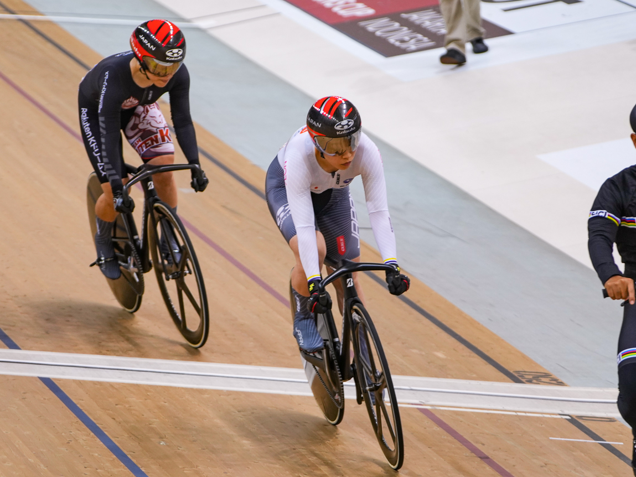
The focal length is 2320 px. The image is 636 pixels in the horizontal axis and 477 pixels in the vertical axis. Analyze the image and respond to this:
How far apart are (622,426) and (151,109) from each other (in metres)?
2.53

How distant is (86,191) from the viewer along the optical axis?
12.6m

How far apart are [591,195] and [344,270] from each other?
236 inches

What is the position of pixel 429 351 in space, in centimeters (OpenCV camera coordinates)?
(53, 54, 1116)

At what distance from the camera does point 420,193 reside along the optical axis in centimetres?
1448

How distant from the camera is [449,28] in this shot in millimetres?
17889

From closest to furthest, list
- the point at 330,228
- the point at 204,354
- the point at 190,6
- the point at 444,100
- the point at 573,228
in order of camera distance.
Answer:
the point at 330,228
the point at 204,354
the point at 573,228
the point at 444,100
the point at 190,6

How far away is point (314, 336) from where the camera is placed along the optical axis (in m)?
9.15

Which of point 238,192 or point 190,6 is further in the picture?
point 190,6

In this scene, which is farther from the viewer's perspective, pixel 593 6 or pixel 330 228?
pixel 593 6

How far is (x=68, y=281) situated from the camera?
12049 millimetres

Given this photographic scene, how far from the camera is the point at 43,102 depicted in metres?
16.1

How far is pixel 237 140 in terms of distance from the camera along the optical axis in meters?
15.7

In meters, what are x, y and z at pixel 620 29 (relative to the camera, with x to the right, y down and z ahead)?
(2.43, -1.68, 18.72)

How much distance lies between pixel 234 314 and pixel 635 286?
4.43m

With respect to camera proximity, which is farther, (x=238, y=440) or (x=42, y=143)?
(x=42, y=143)

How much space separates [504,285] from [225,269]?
1511 millimetres

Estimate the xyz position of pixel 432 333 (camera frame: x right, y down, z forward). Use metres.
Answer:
(0.56, 0.47, 11.50)

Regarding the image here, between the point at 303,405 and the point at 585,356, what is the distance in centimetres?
173

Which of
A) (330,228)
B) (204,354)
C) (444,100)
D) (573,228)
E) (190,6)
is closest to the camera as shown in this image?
(330,228)

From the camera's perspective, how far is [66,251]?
12587mm

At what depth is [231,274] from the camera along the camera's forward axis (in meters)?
12.3

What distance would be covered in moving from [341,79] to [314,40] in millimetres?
1512
